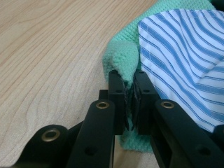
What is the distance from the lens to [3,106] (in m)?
0.12

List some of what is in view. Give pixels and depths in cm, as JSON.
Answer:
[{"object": "green waffle cloth", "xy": [123, 58], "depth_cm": 10.0}]

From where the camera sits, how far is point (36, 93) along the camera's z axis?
11.9 centimetres

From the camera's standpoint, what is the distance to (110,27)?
0.15 meters

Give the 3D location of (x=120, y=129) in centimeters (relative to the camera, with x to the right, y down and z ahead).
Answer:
(0.5, 2.4, 8.2)

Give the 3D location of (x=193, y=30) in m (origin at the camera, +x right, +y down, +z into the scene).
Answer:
(0.072, -0.047, 0.131)

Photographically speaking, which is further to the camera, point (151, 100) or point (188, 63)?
point (188, 63)

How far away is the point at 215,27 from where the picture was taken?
13.3cm

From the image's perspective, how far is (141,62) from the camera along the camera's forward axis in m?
0.11

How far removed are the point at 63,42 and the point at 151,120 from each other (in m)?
0.10

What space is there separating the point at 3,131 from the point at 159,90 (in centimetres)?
11.3

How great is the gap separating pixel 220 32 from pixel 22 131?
0.594 ft

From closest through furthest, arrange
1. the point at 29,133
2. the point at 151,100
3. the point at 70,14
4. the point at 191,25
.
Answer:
the point at 151,100, the point at 29,133, the point at 191,25, the point at 70,14

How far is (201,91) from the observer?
0.11 meters

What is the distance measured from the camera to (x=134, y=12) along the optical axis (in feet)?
0.51

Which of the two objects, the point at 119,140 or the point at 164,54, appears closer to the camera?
the point at 119,140

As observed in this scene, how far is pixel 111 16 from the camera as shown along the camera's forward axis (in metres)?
0.15

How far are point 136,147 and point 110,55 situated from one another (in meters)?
0.06
